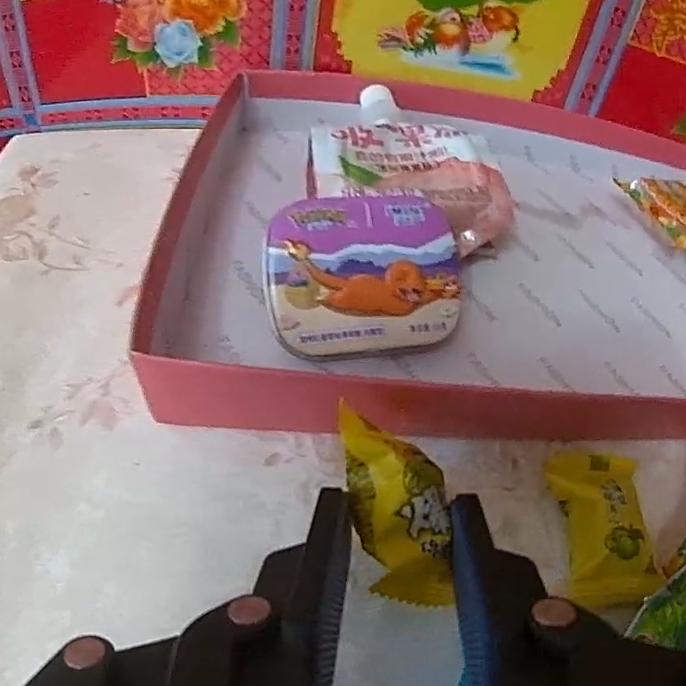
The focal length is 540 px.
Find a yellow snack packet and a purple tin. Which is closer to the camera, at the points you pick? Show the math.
Yellow snack packet: at (403, 516), depth ≈ 11.0 cm
Purple tin: at (363, 286), depth ≈ 15.6 cm
Compare the depths: 11.0 < 15.6
Closer: yellow snack packet
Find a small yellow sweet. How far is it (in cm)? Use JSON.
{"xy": [603, 525], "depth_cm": 12.6}
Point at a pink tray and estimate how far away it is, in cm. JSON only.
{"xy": [327, 397], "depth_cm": 13.4}
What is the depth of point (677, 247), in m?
0.217
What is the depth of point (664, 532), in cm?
14.9
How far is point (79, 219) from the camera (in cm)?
18.9
